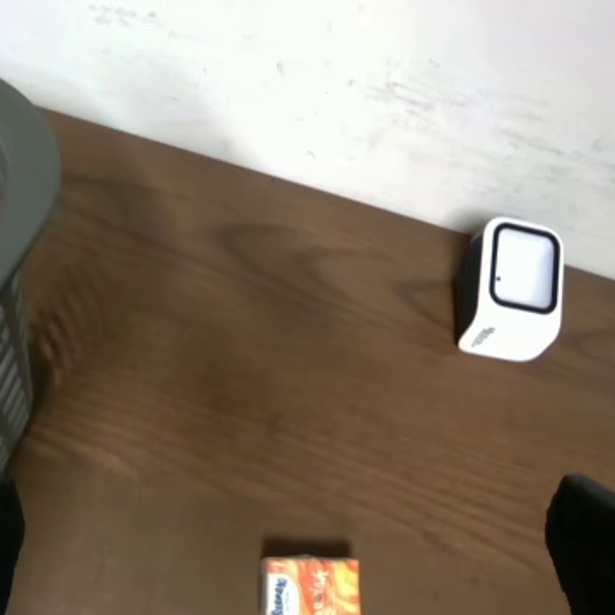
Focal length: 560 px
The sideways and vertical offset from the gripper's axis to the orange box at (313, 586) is 0.024 meters right and 0.289 meters down.
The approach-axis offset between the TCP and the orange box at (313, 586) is 0.203 meters.
